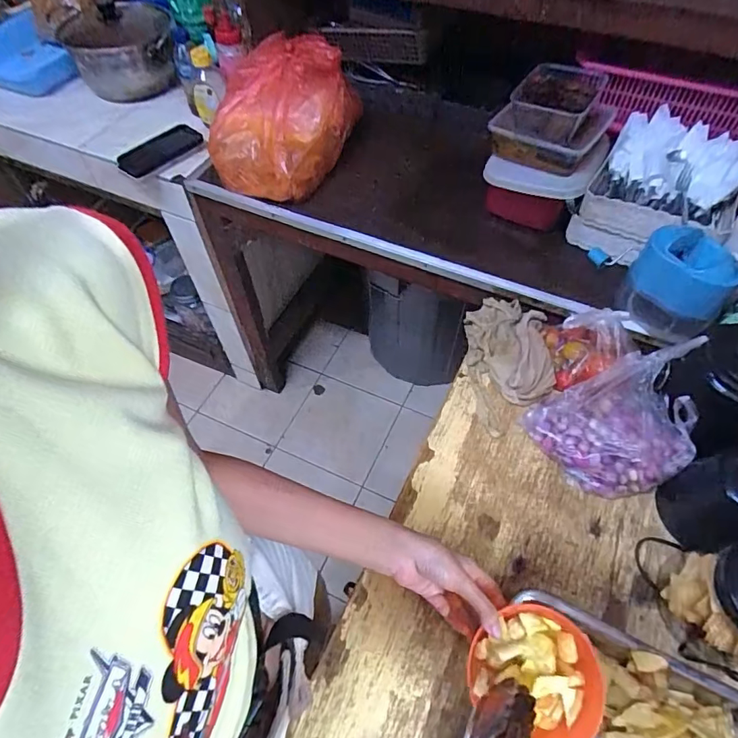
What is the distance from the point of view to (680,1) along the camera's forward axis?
749 mm

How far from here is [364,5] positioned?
1102 mm

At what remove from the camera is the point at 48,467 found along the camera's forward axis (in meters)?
0.181

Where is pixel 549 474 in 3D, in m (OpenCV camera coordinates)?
(0.250, 0.146, 0.681)

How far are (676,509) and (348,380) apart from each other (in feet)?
3.753

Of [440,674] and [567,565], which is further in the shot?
[567,565]

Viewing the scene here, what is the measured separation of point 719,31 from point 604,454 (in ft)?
2.230

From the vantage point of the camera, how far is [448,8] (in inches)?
35.19

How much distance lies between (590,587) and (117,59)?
56.41 inches

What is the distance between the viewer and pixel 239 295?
1.303m

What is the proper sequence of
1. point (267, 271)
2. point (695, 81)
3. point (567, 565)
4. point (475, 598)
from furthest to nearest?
point (267, 271)
point (695, 81)
point (567, 565)
point (475, 598)

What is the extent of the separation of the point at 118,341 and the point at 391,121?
3.828 ft

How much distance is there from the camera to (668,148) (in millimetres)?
835

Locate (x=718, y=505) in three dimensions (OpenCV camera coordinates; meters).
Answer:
(0.415, 0.162, 0.583)

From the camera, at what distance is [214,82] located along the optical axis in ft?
3.505

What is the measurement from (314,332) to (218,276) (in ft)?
1.642

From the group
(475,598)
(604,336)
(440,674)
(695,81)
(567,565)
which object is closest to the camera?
(475,598)

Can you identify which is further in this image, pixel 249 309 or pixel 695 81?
pixel 249 309

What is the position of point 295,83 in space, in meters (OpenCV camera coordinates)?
(-0.146, -0.569, 0.981)

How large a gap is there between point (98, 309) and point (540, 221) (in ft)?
2.733

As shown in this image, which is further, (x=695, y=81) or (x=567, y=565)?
(x=695, y=81)

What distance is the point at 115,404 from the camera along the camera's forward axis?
0.687ft

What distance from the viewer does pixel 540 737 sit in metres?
0.433
